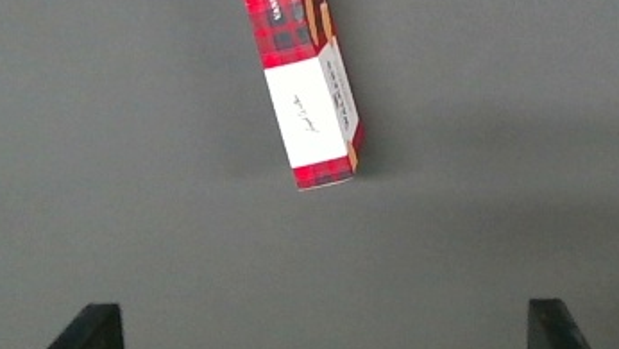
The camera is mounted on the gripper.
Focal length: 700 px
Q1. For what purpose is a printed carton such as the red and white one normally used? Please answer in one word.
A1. Packaging

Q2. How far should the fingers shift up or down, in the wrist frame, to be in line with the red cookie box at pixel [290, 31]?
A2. 35mm up

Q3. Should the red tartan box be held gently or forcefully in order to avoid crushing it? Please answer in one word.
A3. Gently

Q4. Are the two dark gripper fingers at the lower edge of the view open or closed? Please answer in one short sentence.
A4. The gripper fingers are open, with a wide gap between them.

